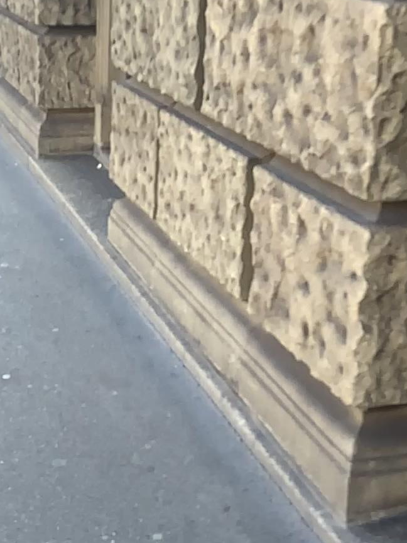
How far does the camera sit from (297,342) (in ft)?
8.82

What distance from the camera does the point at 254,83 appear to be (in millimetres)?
2805

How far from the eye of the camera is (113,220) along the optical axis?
441cm

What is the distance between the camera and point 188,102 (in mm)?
3339

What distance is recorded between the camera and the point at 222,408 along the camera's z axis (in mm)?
3103

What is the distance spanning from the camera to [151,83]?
376cm

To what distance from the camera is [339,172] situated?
2375 millimetres

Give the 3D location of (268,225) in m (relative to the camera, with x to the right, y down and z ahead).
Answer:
(0.18, -0.13, 2.78)

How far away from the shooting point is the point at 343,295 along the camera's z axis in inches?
95.7

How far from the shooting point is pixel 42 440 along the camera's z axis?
9.59 feet
